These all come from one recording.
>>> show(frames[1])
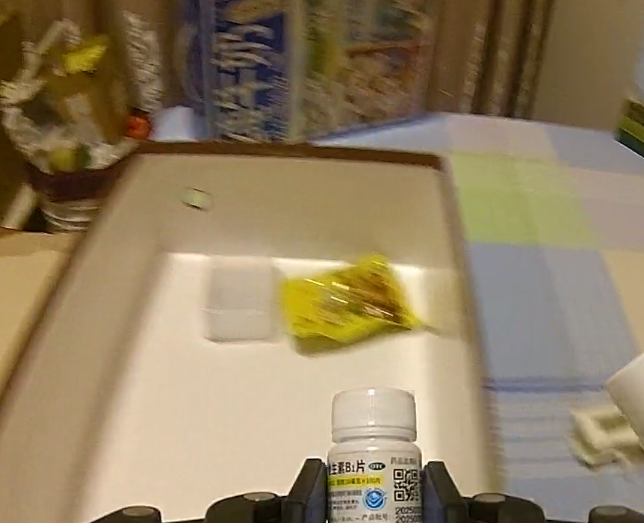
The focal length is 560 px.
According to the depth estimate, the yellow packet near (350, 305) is 0.432 meters from the camera.
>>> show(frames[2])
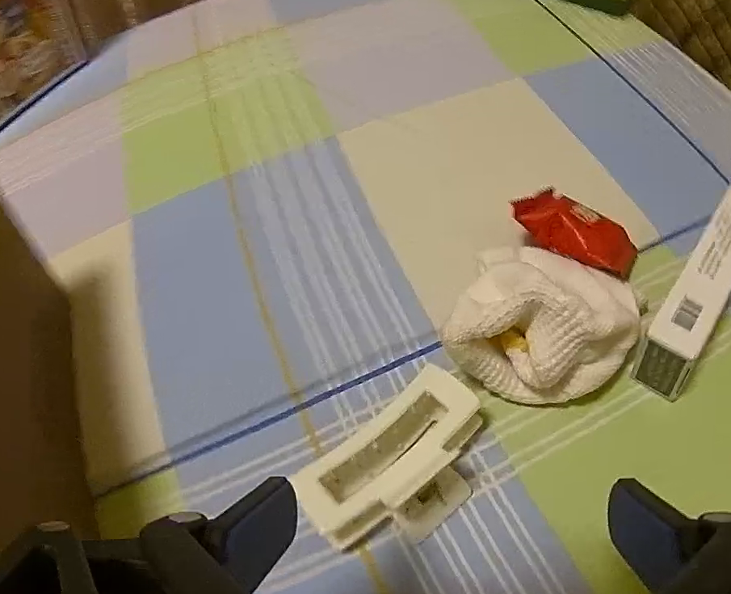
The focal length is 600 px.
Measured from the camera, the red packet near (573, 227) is 0.288 meters away.
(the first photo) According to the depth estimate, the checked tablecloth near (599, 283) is 0.482 meters from the camera.
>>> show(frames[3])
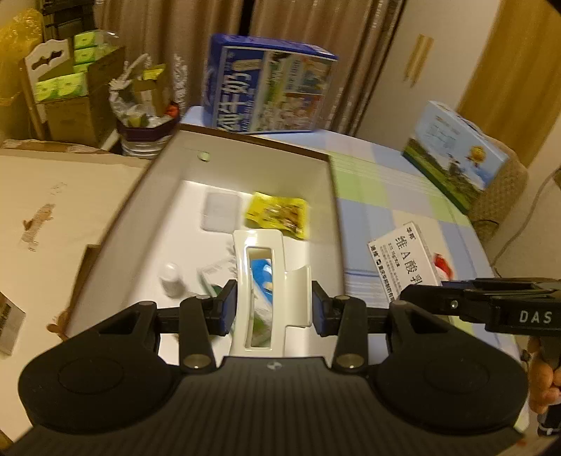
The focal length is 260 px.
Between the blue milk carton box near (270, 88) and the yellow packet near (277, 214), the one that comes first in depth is the yellow packet.
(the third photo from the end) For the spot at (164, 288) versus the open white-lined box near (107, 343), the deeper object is the spot at (164, 288).
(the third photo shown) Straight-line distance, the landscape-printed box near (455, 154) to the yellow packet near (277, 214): 0.530 meters.
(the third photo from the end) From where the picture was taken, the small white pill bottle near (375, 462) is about 0.127 meters away.
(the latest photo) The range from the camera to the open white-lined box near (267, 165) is 0.413 meters.
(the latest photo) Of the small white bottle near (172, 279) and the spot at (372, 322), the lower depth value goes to the spot at (372, 322).
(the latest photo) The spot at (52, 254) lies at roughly 0.540 meters from the camera.
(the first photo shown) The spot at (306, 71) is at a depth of 0.588 meters.
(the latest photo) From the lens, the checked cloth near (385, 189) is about 0.571 meters away.
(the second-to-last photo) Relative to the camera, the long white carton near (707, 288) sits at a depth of 0.246 meters.
